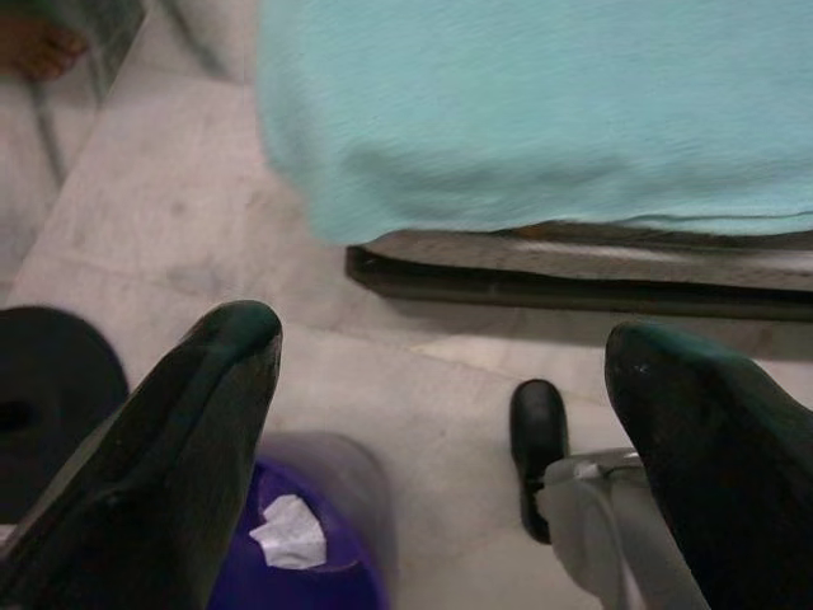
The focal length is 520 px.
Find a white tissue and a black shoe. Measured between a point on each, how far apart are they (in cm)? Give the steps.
White tissue: pixel (292, 540), depth ≈ 61.5 cm
Black shoe: pixel (537, 407), depth ≈ 60.6 cm
Offset in the image plane ≈ 33.0 cm
Depth offset = 61.5 − 60.6 = 0.9 cm
Straight-line distance = √(offset in the image plane² + depth offset²) = √(33.0² + 0.9²) = 33.0 cm
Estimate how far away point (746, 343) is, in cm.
61.9
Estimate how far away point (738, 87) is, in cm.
21.7
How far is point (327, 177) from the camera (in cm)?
24.9
